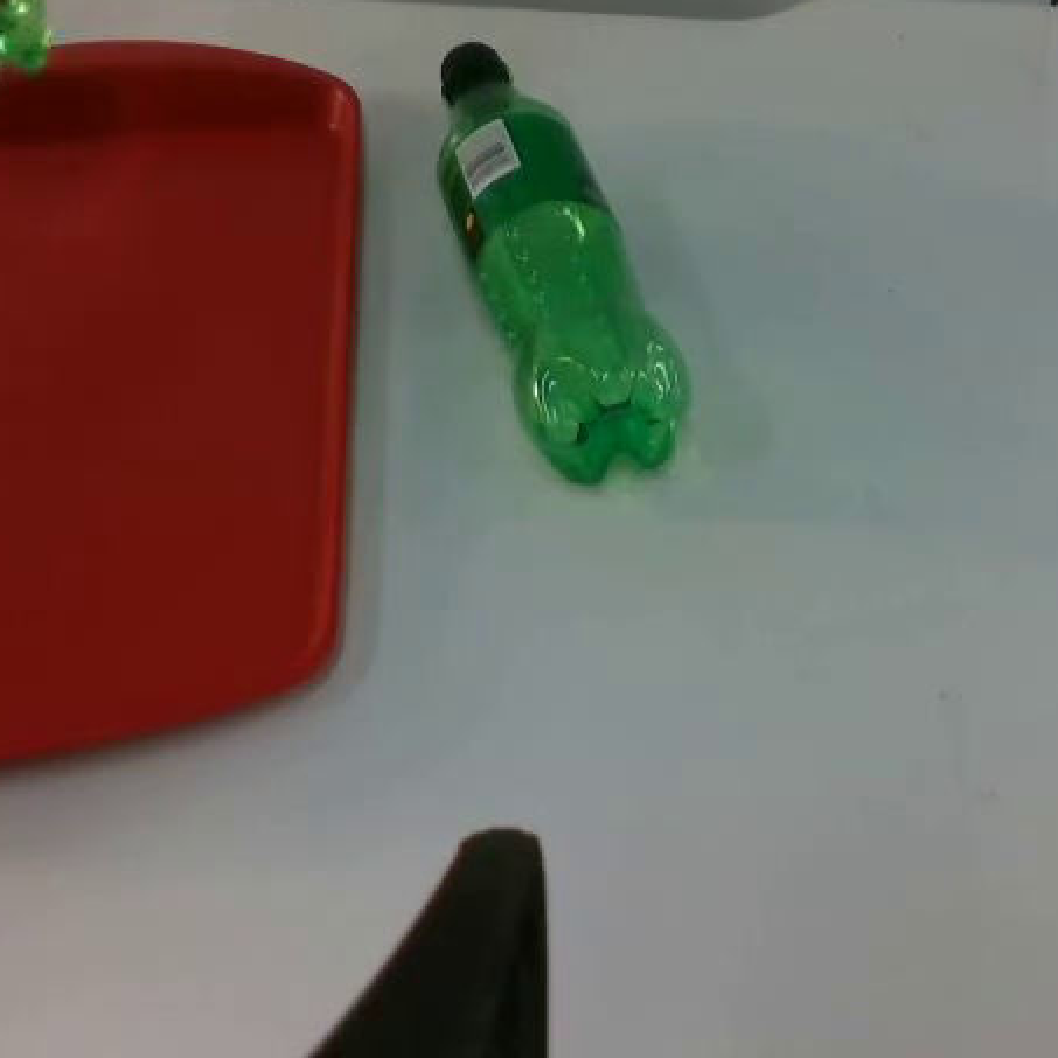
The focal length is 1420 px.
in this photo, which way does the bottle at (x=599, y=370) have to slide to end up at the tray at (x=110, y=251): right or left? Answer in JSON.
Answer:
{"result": "left"}
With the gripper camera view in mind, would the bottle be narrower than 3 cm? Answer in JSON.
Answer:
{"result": false}
